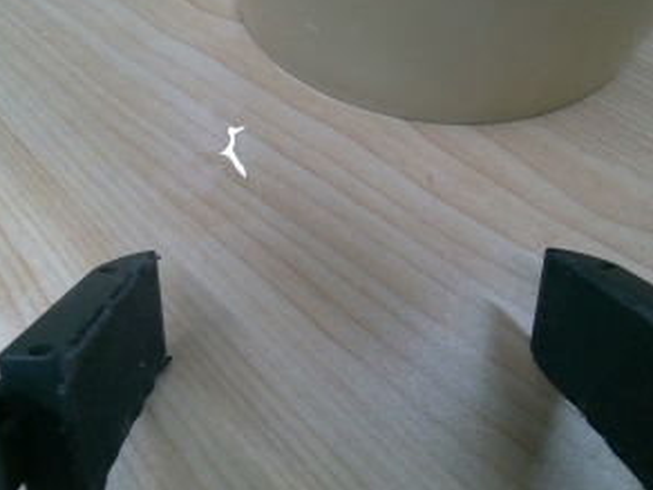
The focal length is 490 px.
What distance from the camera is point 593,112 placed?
0.138m

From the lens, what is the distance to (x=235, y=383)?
99 millimetres

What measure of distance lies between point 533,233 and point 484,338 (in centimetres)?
3.1

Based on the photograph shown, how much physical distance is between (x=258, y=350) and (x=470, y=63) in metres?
0.082

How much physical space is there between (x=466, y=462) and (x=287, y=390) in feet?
0.122

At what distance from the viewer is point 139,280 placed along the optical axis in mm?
79

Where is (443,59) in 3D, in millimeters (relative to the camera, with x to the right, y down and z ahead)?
(27, -43, 115)

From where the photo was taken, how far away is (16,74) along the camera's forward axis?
0.137 metres

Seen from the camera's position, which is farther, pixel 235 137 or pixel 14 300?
pixel 235 137

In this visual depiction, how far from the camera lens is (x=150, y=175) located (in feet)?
0.401

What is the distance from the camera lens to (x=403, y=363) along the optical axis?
10.3 centimetres

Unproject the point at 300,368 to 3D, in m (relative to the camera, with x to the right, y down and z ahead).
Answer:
(-0.005, 0.026, 0.101)

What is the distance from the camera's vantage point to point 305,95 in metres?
0.137

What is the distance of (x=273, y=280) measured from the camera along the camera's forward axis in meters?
0.110

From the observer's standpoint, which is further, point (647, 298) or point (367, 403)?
point (367, 403)

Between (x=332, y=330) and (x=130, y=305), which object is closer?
(x=130, y=305)

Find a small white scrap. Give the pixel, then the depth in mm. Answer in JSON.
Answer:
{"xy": [229, 151], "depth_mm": 127}

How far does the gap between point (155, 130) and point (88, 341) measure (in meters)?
0.082
